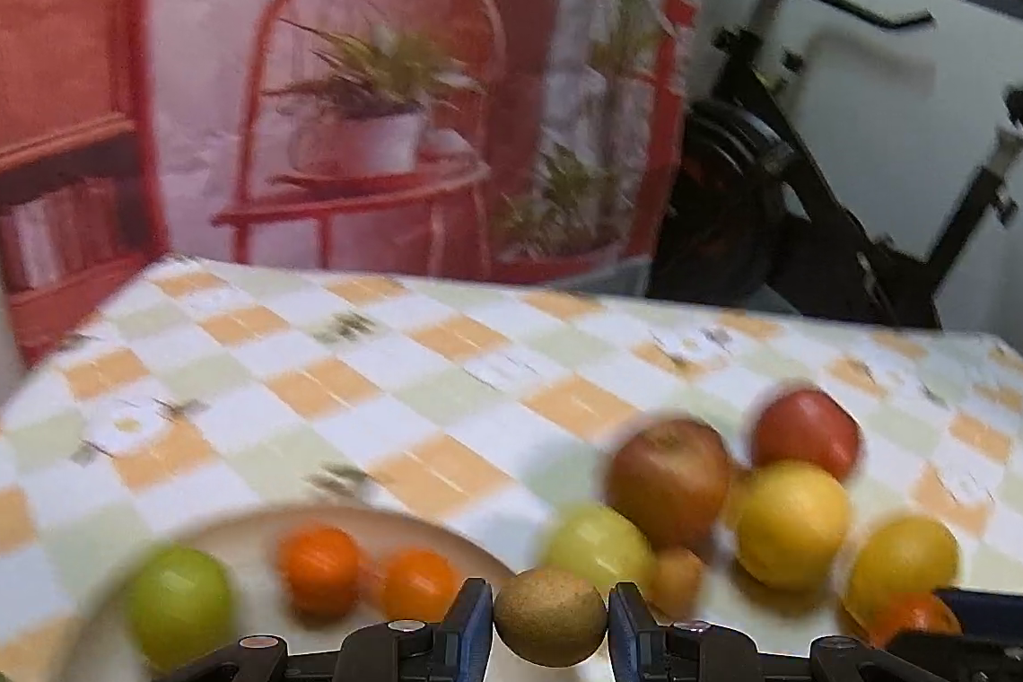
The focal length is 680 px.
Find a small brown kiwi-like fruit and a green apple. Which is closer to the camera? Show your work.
Small brown kiwi-like fruit: pixel (551, 615), depth ≈ 15.0 cm
Green apple: pixel (178, 598), depth ≈ 20.5 cm
Comparison: 15.0 < 20.5
Closer: small brown kiwi-like fruit
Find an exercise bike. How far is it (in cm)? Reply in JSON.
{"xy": [730, 238], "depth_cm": 140.7}
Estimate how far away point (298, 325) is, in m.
0.459
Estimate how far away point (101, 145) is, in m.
0.572
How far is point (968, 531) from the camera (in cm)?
35.0
